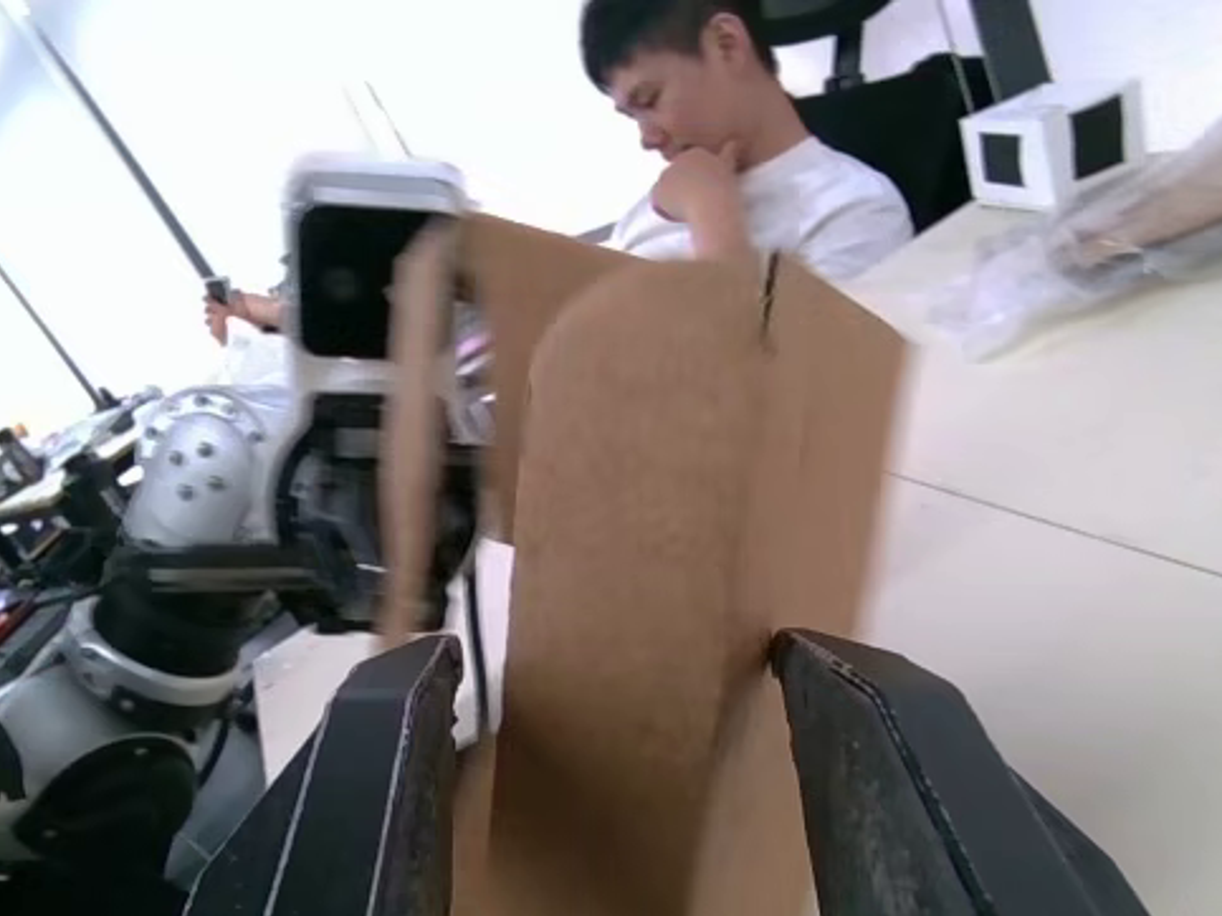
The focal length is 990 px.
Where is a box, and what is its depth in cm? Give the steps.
Location: (1058, 137)
Edge pixels: (964, 154), (1143, 139)
Apparent size = √((1143 − 964)² + (154 − 139)²) = 180 px
Real size ≈ 12.9 cm
Distance = focal length × real size ÷ apparent size = 990 × 12.9 ÷ 180 = 71.0 cm
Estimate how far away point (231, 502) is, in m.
0.343
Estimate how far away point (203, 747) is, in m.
0.383
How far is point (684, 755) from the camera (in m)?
0.094
